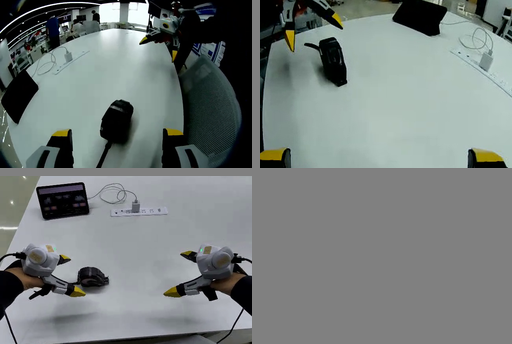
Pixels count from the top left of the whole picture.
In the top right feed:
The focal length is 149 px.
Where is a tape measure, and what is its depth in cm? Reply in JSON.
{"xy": [332, 59], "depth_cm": 30.1}
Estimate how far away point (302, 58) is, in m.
0.419
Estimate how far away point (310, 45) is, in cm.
47.8
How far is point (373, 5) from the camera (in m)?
3.852
